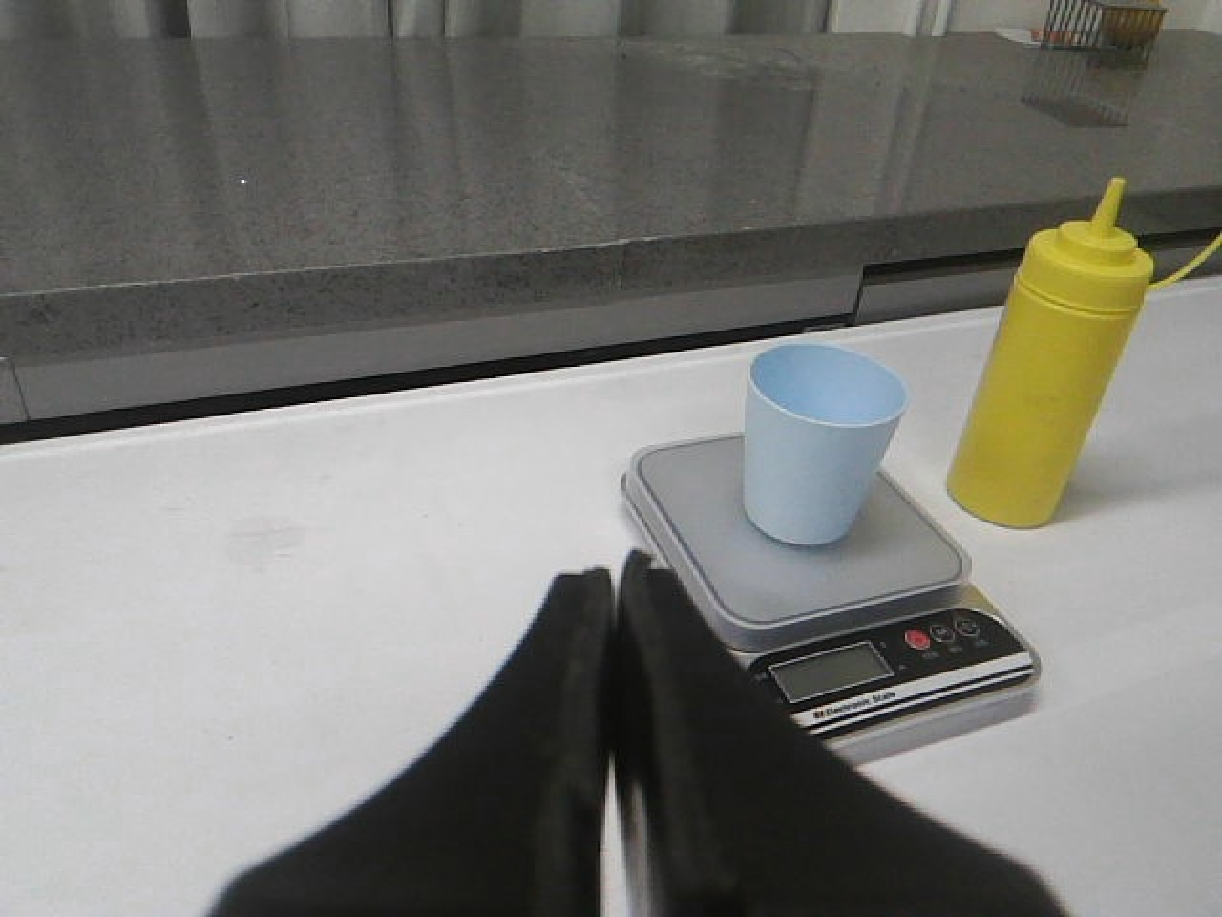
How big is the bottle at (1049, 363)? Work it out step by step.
True span ≈ 19.8 cm
Edges: (987, 518), (1123, 179)
Span in the image = √((1123 − 987)² + (518 − 179)²) = 365 px
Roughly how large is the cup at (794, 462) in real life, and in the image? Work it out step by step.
True span ≈ 10.0 cm
Edges: (764, 531), (844, 349)
Span in the image = √((844 − 764)² + (531 − 349)²) = 199 px
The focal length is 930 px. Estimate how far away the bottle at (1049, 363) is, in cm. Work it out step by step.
Distance = focal length × true span ÷ span in the image = 930 × 19.8 ÷ 365 = 50.4 cm
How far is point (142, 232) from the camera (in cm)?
59.3
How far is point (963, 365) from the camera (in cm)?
71.8
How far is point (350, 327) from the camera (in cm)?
60.3
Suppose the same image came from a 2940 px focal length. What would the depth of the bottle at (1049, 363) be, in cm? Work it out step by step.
Distance = focal length × true span ÷ span in the image = 2940 × 19.8 ÷ 365 = 159.5 cm
